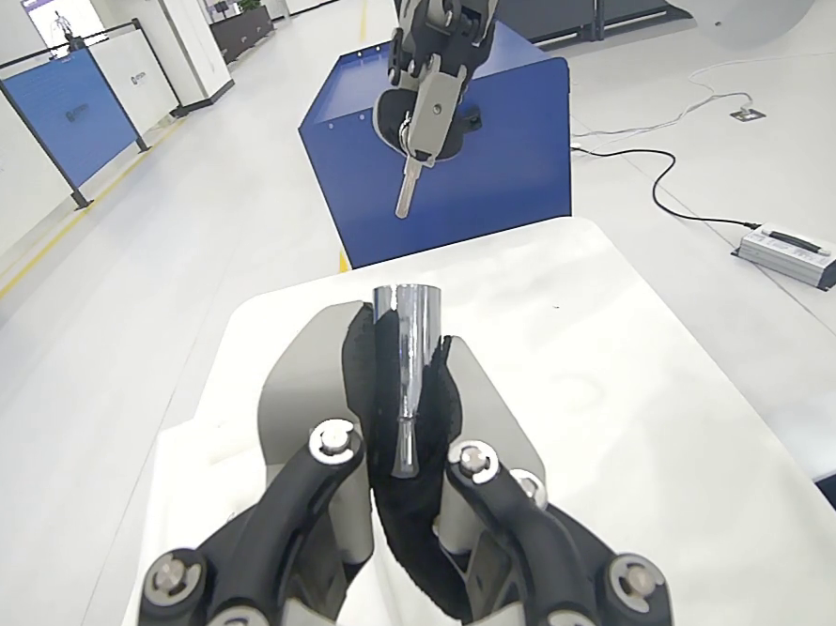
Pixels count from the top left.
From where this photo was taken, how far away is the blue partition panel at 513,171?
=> 0.720 meters
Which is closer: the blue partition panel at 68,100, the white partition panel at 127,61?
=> the blue partition panel
